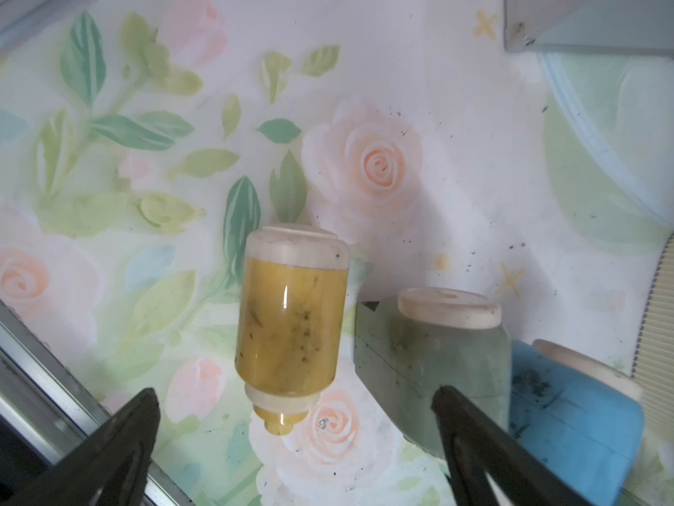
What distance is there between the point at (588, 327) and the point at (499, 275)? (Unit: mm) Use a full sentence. The estimated distance from the point at (499, 275) to the point at (588, 327) is 104 mm.
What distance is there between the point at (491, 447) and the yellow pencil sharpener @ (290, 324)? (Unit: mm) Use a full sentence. The estimated distance from the yellow pencil sharpener @ (290, 324) to the point at (491, 447) is 70 mm.
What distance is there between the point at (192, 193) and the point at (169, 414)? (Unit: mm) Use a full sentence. The estimated distance from the point at (169, 414) to the point at (192, 193) is 138 mm.
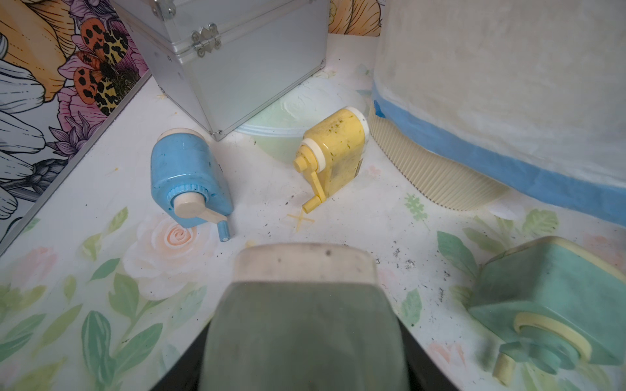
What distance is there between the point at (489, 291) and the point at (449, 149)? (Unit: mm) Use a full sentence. The estimated distance from the point at (449, 149) to the point at (489, 291) is 123 mm.
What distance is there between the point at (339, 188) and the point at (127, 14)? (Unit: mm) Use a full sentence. The estimated distance from the point at (127, 14) to the point at (339, 188) is 318 mm.
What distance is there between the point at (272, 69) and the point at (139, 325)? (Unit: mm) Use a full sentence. The estimated distance from the point at (139, 325) to the point at (272, 69) is 332 mm.
